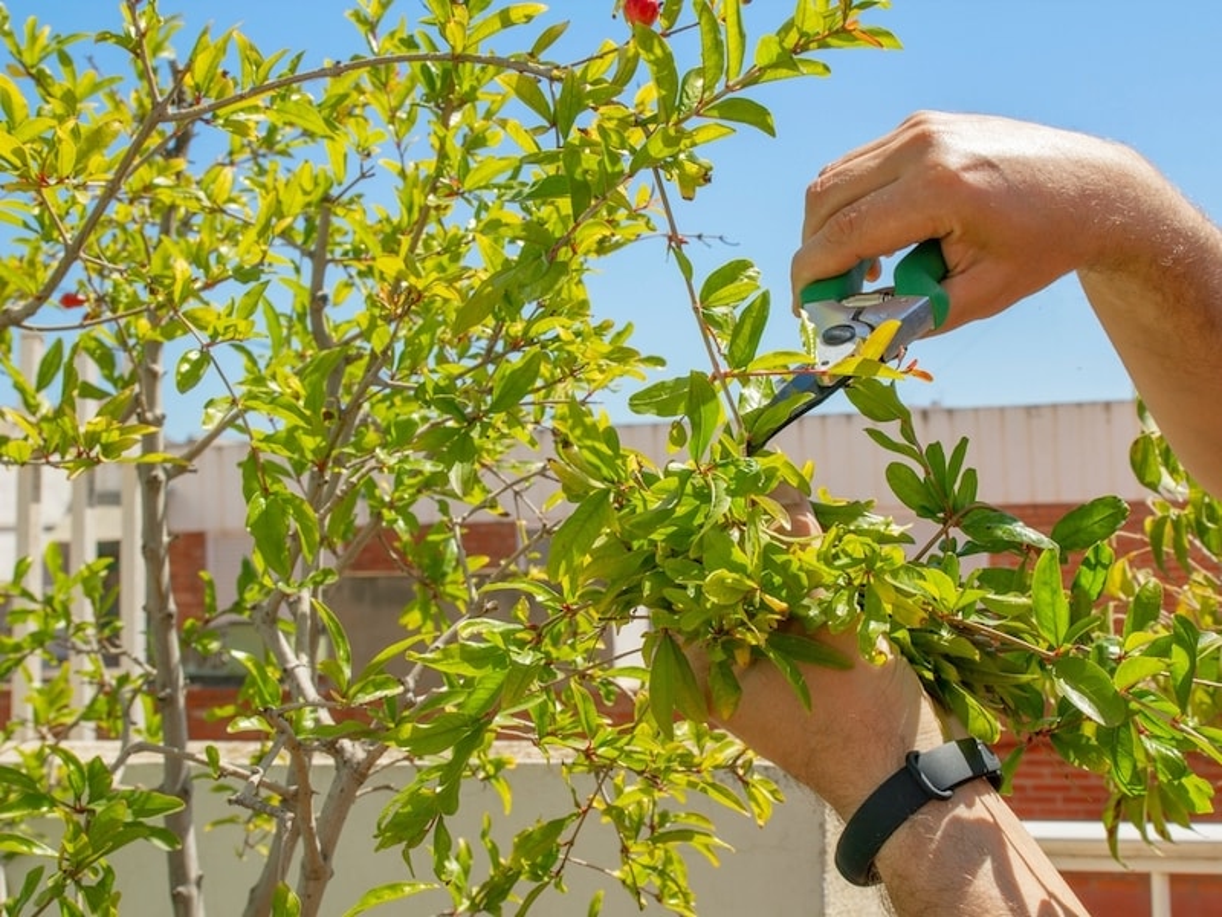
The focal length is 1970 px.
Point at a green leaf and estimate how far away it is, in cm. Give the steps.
Location: (672, 686)
Edge pixels: (663, 631), (672, 735)
Size in the image = √((672 - 663)² + (735 - 631)²) = 104 px
True size ≈ 3.6 cm
Distance = focal length × true size / size in the image = 1970 × 3.6 / 104 = 68.2 cm
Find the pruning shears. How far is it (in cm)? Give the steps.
Location: (854, 329)
Edge pixels: (747, 434), (941, 251)
Size in the image = √((941 - 747)² + (434 - 251)²) = 267 px
True size ≈ 9.5 cm
Distance = focal length × true size / size in the image = 1970 × 9.5 / 267 = 70.1 cm
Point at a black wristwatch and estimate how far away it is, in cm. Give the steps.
Location: (909, 800)
Edge pixels: (836, 861), (981, 742)
Size in the image = √((981 - 836)² + (861 - 742)²) = 188 px
True size ≈ 6.6 cm
Distance = focal length × true size / size in the image = 1970 × 6.6 / 188 = 69.2 cm
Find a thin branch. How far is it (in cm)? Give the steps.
Location: (356, 68)
Edge pixels: (167, 113), (561, 68)
Size in the image = √((561 - 167)² + (113 - 68)²) = 397 px
True size ≈ 16.7 cm
Distance = focal length × true size / size in the image = 1970 × 16.7 / 397 = 82.9 cm
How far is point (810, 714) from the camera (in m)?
0.695
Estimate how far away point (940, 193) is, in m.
0.687
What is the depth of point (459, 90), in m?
0.943
